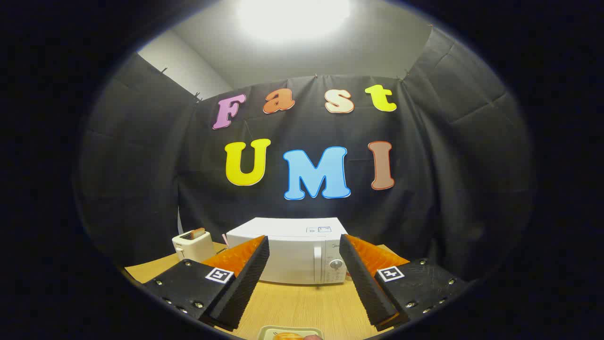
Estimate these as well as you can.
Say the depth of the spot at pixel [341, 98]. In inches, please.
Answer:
33.0 in.
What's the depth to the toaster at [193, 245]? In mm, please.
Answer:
440 mm.
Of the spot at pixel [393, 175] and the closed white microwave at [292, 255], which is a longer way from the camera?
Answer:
The spot at pixel [393, 175].
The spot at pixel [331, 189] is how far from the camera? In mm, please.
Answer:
763 mm.
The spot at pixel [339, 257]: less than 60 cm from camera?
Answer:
Yep.
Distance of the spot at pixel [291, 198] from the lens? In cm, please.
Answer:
79.4 cm.
